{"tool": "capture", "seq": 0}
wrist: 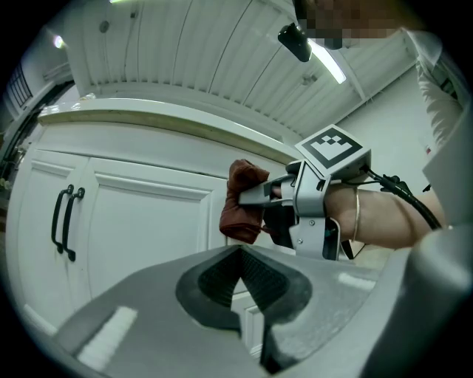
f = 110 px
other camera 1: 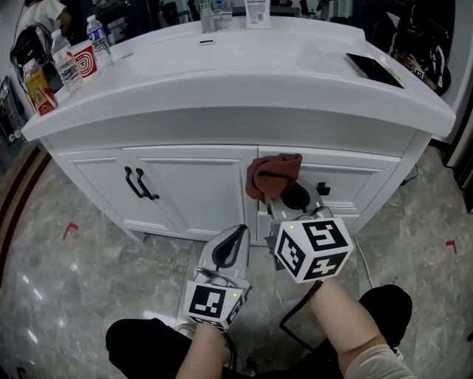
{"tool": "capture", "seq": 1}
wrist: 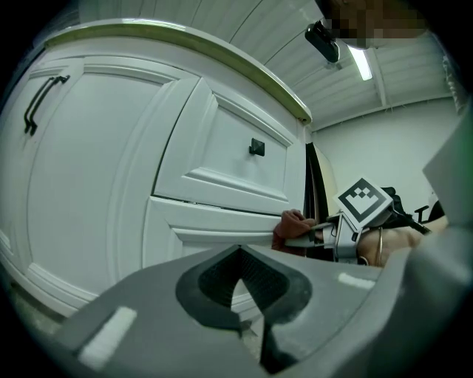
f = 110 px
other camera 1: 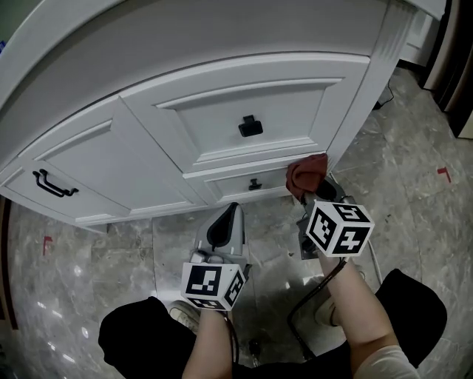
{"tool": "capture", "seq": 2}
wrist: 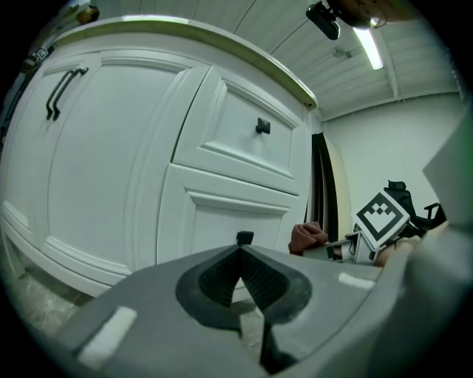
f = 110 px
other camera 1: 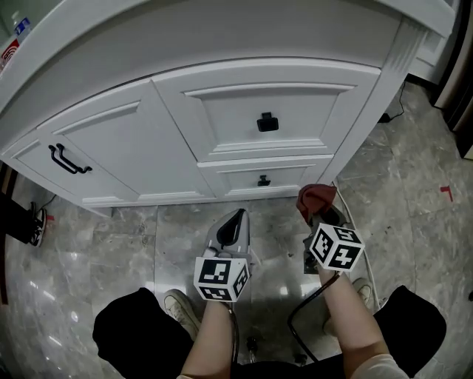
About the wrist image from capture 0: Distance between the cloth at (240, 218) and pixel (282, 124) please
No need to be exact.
294 cm
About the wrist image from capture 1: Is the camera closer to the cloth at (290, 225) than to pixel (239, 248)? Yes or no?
no
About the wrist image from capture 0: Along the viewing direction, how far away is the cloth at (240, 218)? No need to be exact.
The cloth at (240, 218) sits about 17 cm away.
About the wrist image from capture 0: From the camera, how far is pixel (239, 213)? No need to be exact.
17 cm, roughly.
